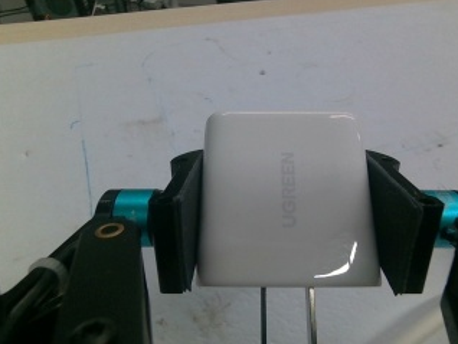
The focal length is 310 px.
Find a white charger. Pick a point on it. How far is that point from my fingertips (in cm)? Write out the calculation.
Where the fingertips would meet: pixel (280, 191), depth: about 11.4 cm
White charger: pixel (288, 228), depth: about 8.8 cm
Ahead = object depth - fingertip depth = 8.8 - 11.4 = -2.6 cm
Right of the fingertips: about 0.0 cm
Down from the fingertips: about 0.9 cm
Straight-line distance = sqrt(ahead^2 + right^2 + down^2) = sqrt((-2.6)^2 + 0.0^2 + 0.9^2) = 2.8 cm
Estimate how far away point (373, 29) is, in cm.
33.7
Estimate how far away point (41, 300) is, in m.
0.062
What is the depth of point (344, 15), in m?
0.353
